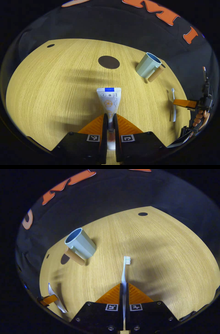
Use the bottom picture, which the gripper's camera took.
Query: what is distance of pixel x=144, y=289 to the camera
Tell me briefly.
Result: About 0.131 meters from the camera.
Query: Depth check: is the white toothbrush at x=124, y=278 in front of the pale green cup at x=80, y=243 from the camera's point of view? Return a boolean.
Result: True
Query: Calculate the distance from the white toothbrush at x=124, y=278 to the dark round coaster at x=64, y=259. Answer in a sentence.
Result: I'd say 0.325 meters.
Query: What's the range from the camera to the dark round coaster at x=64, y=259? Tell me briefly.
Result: Somewhere near 0.331 meters.
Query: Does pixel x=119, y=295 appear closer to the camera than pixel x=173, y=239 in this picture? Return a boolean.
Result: True
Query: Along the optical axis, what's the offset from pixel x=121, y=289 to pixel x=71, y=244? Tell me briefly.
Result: 0.086 meters.
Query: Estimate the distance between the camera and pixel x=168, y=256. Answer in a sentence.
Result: I'd estimate 0.150 meters.
